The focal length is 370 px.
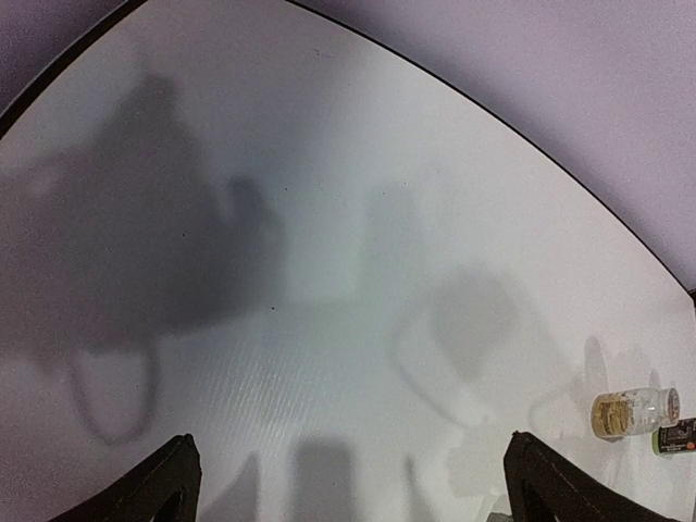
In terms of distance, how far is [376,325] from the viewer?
0.859ft

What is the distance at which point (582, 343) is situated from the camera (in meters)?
0.348

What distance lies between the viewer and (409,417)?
24.6 cm

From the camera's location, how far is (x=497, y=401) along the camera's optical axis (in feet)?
0.914

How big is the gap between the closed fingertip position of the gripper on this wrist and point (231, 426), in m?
0.136

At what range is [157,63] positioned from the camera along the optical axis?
0.886 ft

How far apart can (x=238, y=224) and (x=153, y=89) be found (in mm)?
144

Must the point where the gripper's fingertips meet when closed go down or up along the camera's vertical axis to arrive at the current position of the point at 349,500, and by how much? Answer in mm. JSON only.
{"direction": "down", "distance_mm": 101}

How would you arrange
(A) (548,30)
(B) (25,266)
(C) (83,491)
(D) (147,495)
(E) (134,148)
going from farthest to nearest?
(A) (548,30) > (E) (134,148) > (B) (25,266) > (C) (83,491) > (D) (147,495)

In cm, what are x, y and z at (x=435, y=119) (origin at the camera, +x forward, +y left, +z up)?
(37.3, -10.3, 15.4)

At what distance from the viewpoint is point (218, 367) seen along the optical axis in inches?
8.35

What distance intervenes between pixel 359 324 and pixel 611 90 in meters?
0.439

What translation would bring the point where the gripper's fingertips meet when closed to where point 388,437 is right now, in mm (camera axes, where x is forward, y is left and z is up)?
(143, -31, -66)

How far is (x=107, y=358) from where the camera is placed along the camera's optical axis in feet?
0.615

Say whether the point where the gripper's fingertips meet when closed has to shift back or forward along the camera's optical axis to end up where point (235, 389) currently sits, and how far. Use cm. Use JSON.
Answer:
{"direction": "forward", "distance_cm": 11.9}

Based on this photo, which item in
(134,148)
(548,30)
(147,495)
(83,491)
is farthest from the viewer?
(548,30)

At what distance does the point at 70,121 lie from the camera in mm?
223

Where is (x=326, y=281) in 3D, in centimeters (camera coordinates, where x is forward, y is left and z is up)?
(26.0, 0.9, -1.3)

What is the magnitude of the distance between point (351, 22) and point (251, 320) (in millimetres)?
391

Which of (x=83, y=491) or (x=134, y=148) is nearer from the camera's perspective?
(x=83, y=491)

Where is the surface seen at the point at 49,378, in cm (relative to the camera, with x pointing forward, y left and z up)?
(16.8, 17.2, -6.9)

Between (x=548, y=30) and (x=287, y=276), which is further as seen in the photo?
(x=548, y=30)

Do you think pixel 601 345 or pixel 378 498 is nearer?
pixel 378 498

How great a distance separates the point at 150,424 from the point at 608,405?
415mm

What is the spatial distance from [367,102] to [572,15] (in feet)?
0.889

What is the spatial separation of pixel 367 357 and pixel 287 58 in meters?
0.284

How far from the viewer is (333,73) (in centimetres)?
34.0
